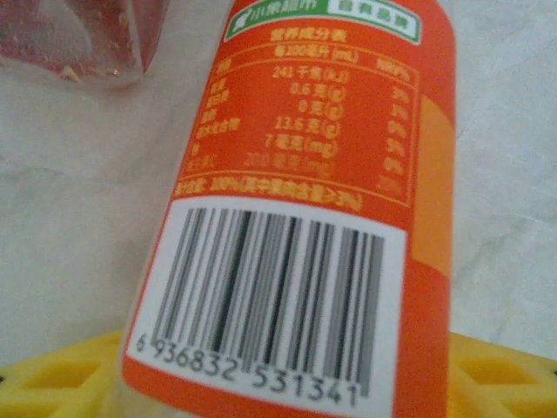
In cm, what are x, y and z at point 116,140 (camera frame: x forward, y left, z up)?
(9.9, 4.6, 2.0)

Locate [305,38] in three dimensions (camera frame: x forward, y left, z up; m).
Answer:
(0.063, -0.006, 0.032)

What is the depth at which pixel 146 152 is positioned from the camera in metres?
0.101

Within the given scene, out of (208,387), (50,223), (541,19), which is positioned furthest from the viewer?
(541,19)

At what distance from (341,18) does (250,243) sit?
0.046 m

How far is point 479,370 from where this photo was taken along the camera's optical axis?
0.232 feet

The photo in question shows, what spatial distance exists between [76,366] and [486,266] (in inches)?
5.41

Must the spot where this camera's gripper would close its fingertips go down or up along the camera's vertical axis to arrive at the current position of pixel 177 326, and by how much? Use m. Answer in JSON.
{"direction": "up", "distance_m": 0.017}

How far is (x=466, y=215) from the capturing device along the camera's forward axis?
0.131 metres

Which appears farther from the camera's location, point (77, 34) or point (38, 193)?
point (38, 193)

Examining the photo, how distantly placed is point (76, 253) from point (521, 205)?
16.4cm

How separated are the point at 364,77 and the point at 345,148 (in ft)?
0.047

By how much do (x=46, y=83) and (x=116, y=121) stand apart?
0.021m

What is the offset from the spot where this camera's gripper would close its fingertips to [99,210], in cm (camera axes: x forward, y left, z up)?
(0.3, 5.0, 3.5)

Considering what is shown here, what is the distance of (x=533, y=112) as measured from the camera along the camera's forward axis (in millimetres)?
149

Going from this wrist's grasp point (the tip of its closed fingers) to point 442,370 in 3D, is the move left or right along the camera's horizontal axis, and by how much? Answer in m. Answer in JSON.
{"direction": "right", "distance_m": 0.028}

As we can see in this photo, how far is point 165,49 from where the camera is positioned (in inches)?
4.21

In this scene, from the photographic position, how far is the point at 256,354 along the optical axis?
49 mm

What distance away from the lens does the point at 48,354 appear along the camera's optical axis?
2.75 inches

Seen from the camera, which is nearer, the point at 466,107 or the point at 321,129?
the point at 321,129

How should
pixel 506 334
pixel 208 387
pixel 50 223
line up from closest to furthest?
pixel 208 387 < pixel 50 223 < pixel 506 334

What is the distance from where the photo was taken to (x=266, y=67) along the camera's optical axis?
2.50 inches

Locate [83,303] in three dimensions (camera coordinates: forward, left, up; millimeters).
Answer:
(92, 51, -25)

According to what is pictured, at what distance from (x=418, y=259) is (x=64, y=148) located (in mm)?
95

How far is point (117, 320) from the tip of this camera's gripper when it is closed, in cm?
4.4

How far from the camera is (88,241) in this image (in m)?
0.094

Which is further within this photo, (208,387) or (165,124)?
(165,124)
